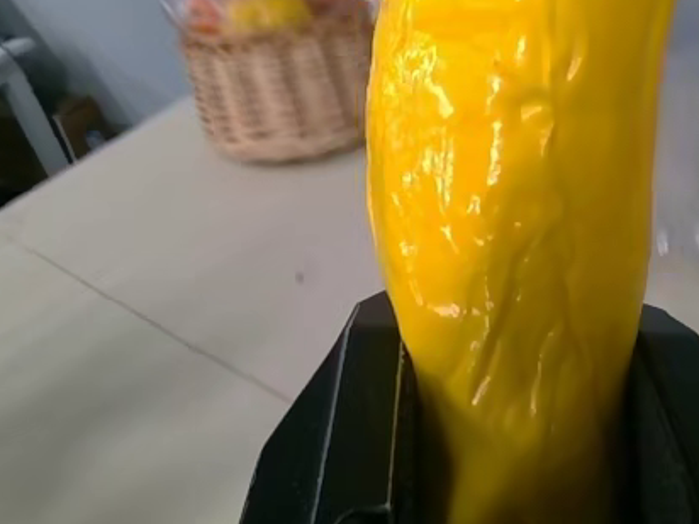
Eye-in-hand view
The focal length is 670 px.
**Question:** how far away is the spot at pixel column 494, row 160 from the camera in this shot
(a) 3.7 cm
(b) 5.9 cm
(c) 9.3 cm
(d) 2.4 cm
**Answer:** b

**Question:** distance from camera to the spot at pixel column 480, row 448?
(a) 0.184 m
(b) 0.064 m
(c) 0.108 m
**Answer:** b

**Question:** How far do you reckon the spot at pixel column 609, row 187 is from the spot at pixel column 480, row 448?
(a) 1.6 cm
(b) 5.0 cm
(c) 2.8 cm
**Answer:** c

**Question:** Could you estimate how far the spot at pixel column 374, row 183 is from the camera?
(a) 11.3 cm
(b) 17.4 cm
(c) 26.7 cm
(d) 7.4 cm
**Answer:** d

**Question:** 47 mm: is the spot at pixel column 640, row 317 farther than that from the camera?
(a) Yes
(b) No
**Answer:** a

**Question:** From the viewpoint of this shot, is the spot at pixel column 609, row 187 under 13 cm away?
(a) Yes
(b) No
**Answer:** a

